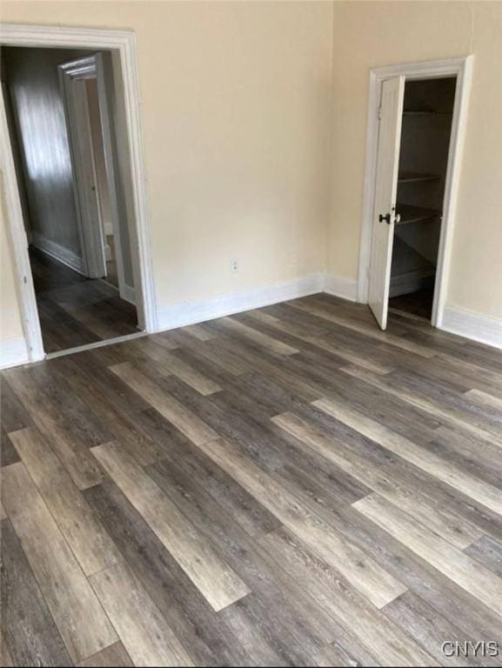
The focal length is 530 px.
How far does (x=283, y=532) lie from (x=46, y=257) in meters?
5.94

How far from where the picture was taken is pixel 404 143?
5.59m

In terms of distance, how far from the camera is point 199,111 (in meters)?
4.25

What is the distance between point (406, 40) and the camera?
420cm

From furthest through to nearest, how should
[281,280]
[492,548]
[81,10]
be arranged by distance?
[281,280] > [81,10] > [492,548]

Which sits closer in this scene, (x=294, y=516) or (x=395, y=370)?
(x=294, y=516)

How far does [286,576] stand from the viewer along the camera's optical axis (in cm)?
204

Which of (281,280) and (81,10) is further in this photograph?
(281,280)

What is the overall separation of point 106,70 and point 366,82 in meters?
2.26

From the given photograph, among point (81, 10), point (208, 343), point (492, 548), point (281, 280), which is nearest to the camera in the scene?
point (492, 548)

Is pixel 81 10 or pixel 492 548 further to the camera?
pixel 81 10

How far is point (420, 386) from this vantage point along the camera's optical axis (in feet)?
11.5

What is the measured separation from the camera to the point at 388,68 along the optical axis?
437cm

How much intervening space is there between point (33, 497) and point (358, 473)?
1557 mm

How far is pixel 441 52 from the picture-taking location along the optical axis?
156 inches

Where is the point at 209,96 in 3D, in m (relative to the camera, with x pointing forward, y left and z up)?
(4.27, 0.33, 1.89)

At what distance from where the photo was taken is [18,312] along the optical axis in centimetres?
379

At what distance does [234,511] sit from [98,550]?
23.3 inches

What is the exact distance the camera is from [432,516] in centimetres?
235

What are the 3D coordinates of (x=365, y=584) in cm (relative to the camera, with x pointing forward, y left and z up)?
(201, -43, -94)

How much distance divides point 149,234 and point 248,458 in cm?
220

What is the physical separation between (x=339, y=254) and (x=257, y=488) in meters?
3.30

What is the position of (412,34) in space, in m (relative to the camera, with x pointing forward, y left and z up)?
(4.14, -1.25, 2.32)
